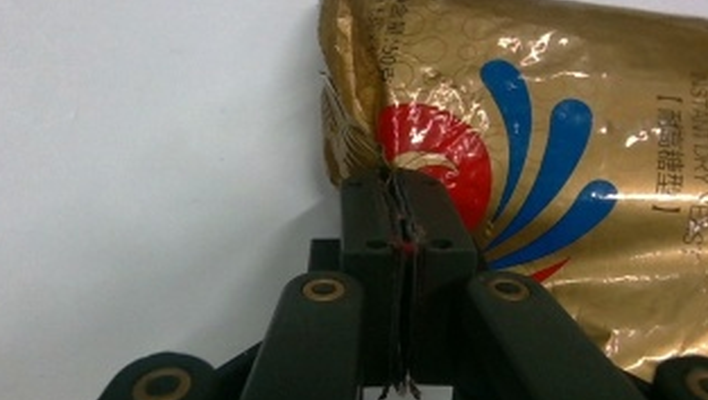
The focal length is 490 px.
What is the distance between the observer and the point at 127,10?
145mm

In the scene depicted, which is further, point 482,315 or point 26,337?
point 26,337

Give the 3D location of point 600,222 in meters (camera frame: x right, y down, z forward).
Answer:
(0.041, 0.004, 0.083)

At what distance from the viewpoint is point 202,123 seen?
0.128 meters

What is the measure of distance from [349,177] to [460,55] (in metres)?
0.030

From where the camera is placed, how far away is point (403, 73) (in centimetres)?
9.0

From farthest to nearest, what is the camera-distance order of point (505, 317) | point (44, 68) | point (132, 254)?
point (44, 68) → point (132, 254) → point (505, 317)

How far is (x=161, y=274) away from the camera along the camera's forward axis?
112mm

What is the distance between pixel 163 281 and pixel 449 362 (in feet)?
0.220

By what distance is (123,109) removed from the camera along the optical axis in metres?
0.130

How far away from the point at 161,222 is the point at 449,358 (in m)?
0.075

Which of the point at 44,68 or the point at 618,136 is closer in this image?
the point at 618,136

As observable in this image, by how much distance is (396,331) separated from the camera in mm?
79

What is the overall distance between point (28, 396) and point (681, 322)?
0.126 metres

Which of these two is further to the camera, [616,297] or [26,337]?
[26,337]

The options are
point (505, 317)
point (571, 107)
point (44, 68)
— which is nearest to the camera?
point (505, 317)

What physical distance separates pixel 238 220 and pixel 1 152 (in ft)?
0.221

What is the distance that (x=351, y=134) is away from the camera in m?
0.091

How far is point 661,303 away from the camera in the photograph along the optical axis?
8.3 centimetres

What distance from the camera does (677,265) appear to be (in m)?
0.083

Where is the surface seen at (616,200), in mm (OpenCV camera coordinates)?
(44, 0, 83)

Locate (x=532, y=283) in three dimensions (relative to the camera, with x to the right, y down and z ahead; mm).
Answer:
(26, 12, 73)
